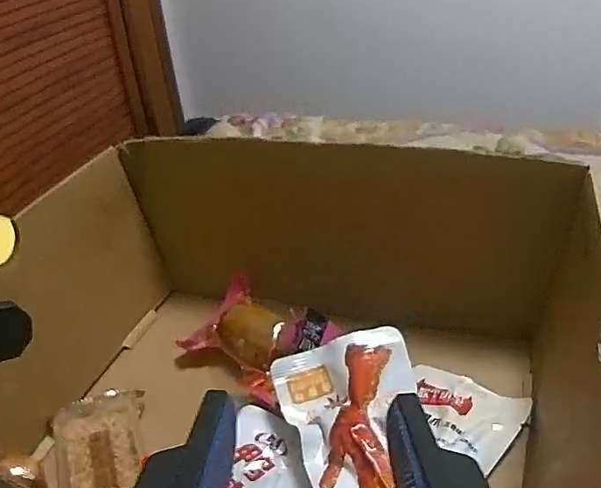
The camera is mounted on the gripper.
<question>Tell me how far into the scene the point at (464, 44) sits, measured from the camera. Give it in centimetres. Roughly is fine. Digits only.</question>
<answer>185</answer>
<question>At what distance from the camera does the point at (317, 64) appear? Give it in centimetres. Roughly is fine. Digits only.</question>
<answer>209</answer>
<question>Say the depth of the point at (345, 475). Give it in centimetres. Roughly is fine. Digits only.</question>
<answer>23</answer>
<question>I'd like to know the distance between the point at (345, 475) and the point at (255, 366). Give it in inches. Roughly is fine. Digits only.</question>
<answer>4</answer>
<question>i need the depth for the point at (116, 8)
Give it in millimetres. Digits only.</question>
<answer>1127</answer>
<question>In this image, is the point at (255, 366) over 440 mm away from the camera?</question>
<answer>nope</answer>
